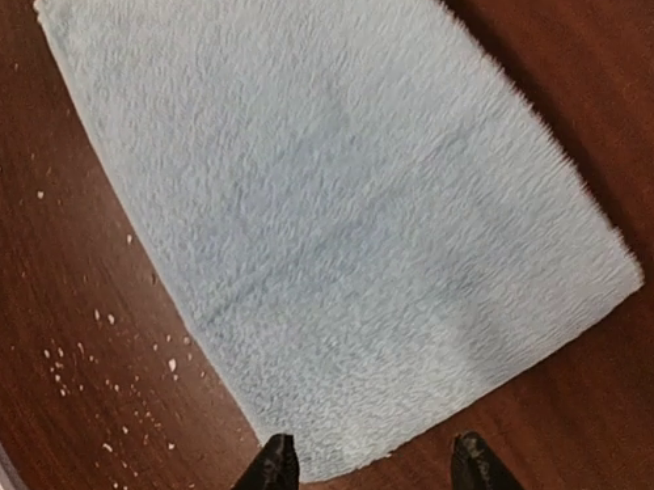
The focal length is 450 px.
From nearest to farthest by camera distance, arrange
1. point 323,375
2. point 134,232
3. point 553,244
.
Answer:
1. point 553,244
2. point 323,375
3. point 134,232

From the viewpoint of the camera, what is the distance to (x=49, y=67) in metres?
0.21

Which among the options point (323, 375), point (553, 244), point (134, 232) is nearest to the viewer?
point (553, 244)

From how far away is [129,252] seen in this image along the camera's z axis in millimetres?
196

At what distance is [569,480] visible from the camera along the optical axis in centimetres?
14.9

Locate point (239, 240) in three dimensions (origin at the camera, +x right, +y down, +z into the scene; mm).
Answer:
(-33, -2, 166)

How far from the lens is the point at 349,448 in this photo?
0.515 ft

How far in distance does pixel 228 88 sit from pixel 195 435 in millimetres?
154

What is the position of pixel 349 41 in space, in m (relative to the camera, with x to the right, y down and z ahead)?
(0.007, -0.074, 0.151)

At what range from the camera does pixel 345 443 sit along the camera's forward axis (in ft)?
0.52

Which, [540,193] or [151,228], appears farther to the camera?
[151,228]

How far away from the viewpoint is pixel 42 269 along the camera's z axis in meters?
0.21

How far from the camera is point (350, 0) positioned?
149 millimetres

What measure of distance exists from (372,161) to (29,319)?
0.702 feet

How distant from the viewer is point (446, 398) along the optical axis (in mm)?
148

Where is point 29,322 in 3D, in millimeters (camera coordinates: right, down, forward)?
(-174, 47, 218)

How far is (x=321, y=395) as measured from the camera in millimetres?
160

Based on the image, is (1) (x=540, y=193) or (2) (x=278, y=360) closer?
(1) (x=540, y=193)

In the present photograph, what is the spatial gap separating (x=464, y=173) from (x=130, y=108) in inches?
5.66

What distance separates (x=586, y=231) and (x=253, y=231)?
11.9 cm

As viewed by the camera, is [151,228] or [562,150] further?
[151,228]

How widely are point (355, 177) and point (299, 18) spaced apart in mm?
66

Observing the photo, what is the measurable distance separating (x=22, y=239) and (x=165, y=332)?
0.371ft
